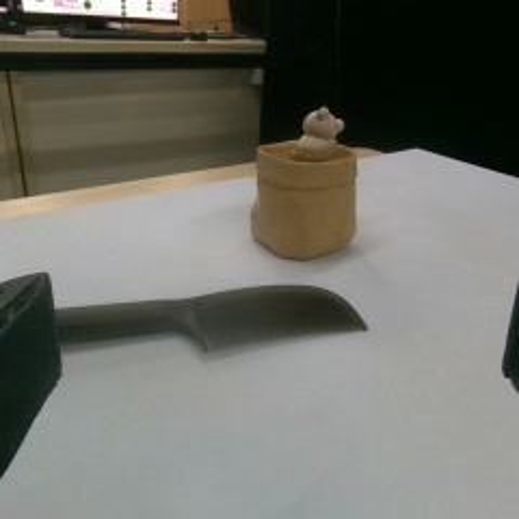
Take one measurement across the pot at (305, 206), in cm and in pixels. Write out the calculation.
Actual size ~ 7.3 cm
Edges: (258, 182), (355, 182)
Apparent size = 355 - 258 = 97 px
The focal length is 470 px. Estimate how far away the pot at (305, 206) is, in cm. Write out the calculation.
Depth = focal length * actual size / apparent size = 470 * 7.3 / 97 = 35.4 cm
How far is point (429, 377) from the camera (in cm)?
25.5
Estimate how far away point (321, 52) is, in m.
1.451
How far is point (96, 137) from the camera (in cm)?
152.8
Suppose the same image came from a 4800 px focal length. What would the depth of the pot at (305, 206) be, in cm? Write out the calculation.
Depth = focal length * actual size / apparent size = 4800 * 7.3 / 97 = 361.2 cm
